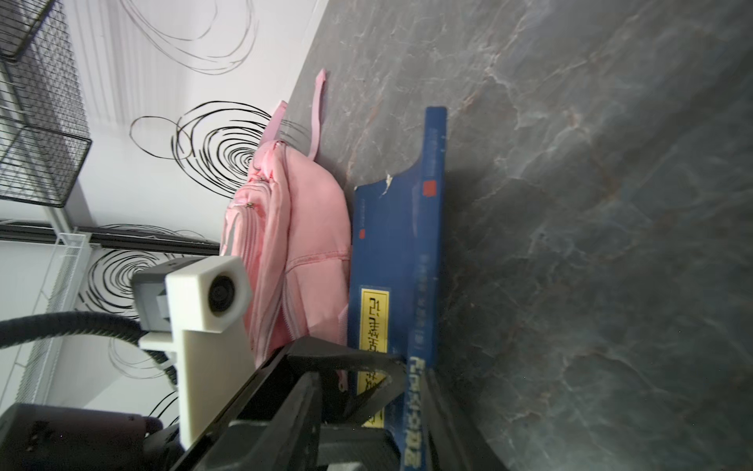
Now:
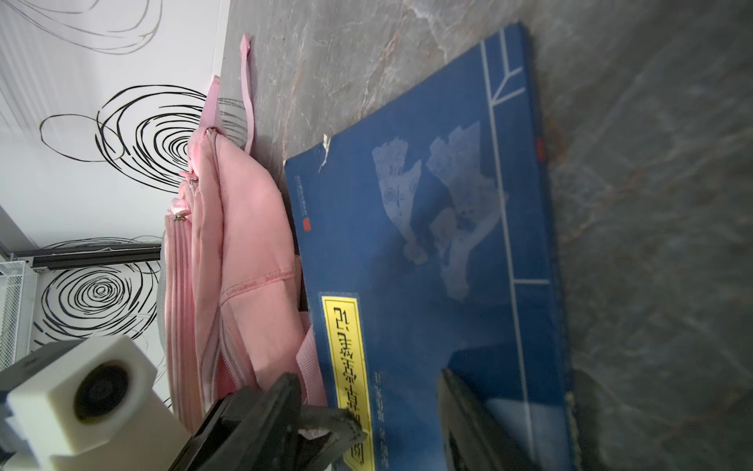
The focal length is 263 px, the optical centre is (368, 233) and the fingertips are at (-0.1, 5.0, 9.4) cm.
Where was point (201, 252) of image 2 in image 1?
[276, 226]
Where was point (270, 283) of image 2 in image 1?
[329, 260]
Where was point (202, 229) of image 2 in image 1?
[279, 209]
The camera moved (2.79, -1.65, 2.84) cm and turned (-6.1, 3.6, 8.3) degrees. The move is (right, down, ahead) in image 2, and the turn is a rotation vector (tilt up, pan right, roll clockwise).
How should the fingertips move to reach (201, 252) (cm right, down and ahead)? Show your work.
Match in image 1: (276, 226)
Lens distortion: small
Without the rotation = (276, 226) rotated by (6.1, -3.6, -8.3) degrees = (254, 212)
Shift in x = 254 - 201 = 53 px
Pixels from centre = 254 - 368 = -114 px
Depth = (focal length · move right - pixels from centre · move ahead) / shift = (263 · 2.79 - (-114) · 2.84) / 53 = (733.77 - (-323.76)) / 53 = 1057.53 / 53 = 20.0 cm
Right of the camera = (x - centre x) · depth / focal length = (201 - 368) · 20.0 / 263 = -12.7 cm
Down from the camera = (y - centre y) · depth / focal length = (252 - 233) · 20.0 / 263 = 1.4 cm
Offset = (right, down, depth) - fingertips = (-12.7, 1.4, 20.0) - (-0.1, 5.0, 9.4) = (-12.6, -3.6, 10.6) cm
Would closing now pinch that exact spot? no
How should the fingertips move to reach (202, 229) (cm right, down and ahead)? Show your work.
Match in image 1: (279, 209)
Lens distortion: small
Without the rotation = (279, 209) rotated by (6.1, -3.6, -8.3) degrees = (254, 194)
Shift in x = 254 - 202 = 52 px
Pixels from centre = 254 - 368 = -114 px
Depth = (focal length · move right - pixels from centre · move ahead) / shift = (263 · 2.79 - (-114) · 2.84) / 52 = (733.77 - (-323.76)) / 52 = 1057.53 / 52 = 20.3 cm
Right of the camera = (x - centre x) · depth / focal length = (202 - 368) · 20.3 / 263 = -12.8 cm
Down from the camera = (y - centre y) · depth / focal length = (229 - 233) · 20.3 / 263 = -0.3 cm
Offset = (right, down, depth) - fingertips = (-12.8, -0.3, 20.3) - (-0.1, 5.0, 9.4) = (-12.7, -5.3, 10.9) cm
Would closing now pinch that exact spot? no
